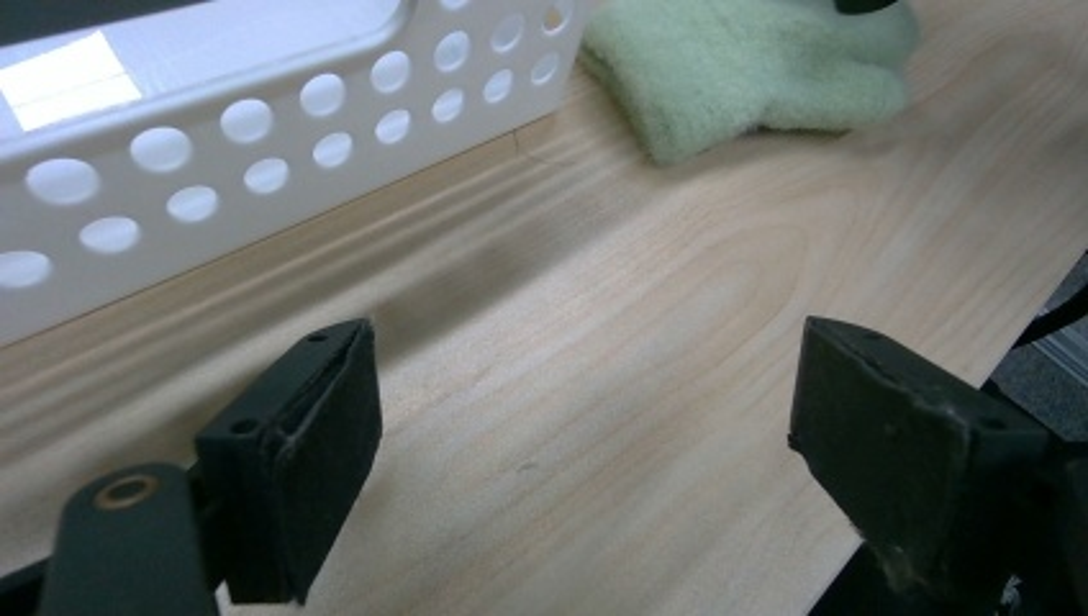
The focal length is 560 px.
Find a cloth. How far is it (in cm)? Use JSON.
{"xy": [745, 65], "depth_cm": 18.8}
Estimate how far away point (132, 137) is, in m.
0.090
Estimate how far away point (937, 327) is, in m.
0.157
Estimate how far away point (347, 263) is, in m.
0.133
